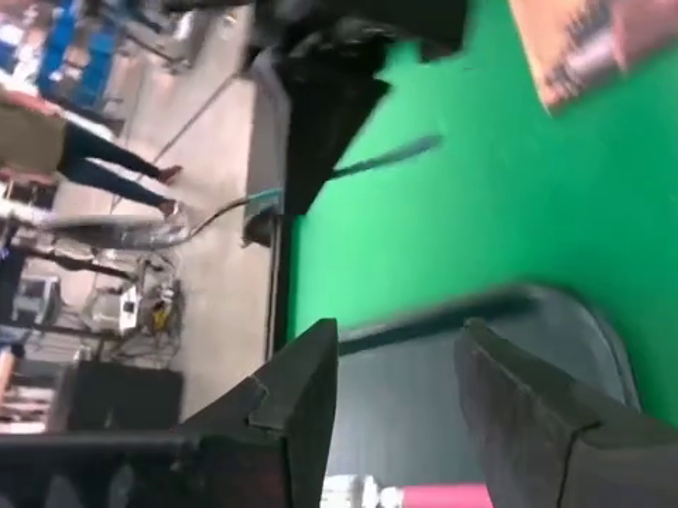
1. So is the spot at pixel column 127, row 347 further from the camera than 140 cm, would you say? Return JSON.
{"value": true}
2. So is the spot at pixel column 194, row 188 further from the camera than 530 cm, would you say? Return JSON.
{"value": false}
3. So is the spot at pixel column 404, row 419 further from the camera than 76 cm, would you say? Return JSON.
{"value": false}
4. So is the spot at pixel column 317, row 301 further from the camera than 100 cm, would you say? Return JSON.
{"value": false}
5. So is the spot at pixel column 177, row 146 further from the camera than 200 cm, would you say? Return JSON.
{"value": true}
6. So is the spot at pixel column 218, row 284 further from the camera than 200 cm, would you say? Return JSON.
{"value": true}
